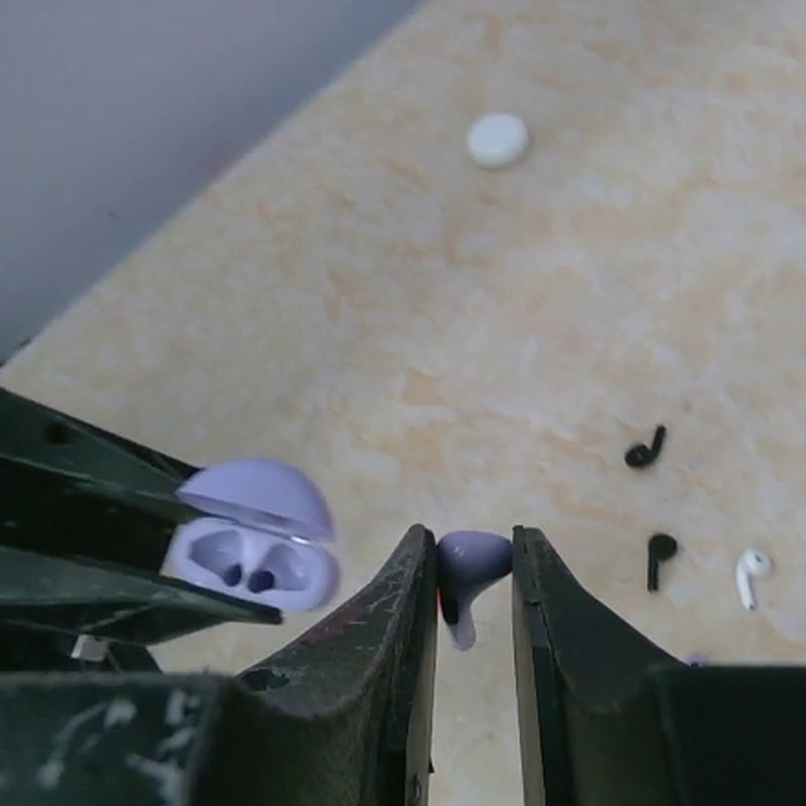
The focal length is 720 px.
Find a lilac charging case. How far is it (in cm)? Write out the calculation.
Position in the image: (256, 551)
Opposite edges: (247, 598), (271, 459)
Apparent span = sqrt((271 - 247)^2 + (598 - 459)^2) = 141 px
Actual span ≈ 4.1 cm
Depth = focal length * actual span / apparent span = 720 * 4.1 / 141 = 20.9 cm
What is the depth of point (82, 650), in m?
0.250
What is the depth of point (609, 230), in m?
0.512
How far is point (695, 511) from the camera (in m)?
0.406
